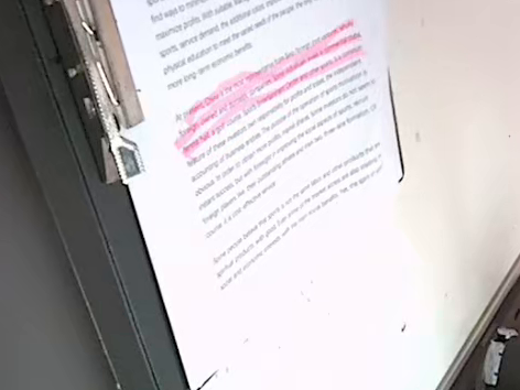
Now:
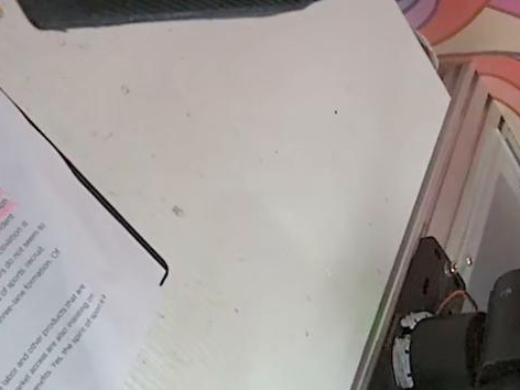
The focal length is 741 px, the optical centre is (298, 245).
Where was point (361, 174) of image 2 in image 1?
[510, 196]
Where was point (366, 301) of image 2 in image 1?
[479, 299]
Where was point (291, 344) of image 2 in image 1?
[440, 294]
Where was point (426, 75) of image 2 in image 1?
out of view
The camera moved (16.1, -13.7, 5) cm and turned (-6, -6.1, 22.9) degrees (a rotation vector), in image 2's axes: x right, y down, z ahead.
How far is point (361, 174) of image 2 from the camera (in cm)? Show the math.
Same point in image 1: (510, 196)
Lens distortion: small
With the camera's turn undone = (510, 196) rotated by (6, 6.1, -22.9) degrees = (547, 16)
Parallax in x = 547 - 361 = 186 px
Pixels from centre = 547 - 298 = 249 px
Depth = (focal length × move right - pixels from centre × move ahead) / parallax = (741 × 16.1 - 249 × 5) / 186 = (11930.1 - 1245) / 186 = 10685.1 / 186 = 57.4 cm
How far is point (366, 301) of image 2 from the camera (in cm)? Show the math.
Same point in image 1: (479, 299)
Lens distortion: small
With the camera's turn undone = (479, 299) rotated by (6, 6.1, -22.9) degrees = (555, 130)
Parallax in x = 555 - 366 = 189 px
Pixels from centre = 555 - 298 = 257 px
Depth = (focal length × move right - pixels from centre × move ahead) / parallax = (741 × 16.1 - 257 × 5) / 189 = (11930.1 - 1285) / 189 = 10645.1 / 189 = 56.3 cm
